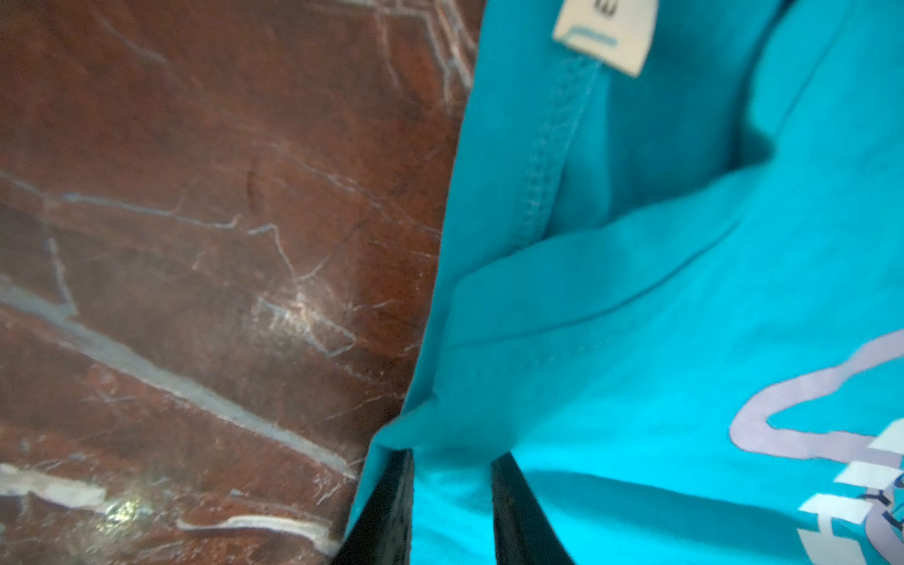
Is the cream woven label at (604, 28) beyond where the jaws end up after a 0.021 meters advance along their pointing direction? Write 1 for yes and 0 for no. 0
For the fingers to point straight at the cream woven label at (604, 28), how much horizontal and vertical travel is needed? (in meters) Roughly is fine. 0.03 right, then 0.10 up
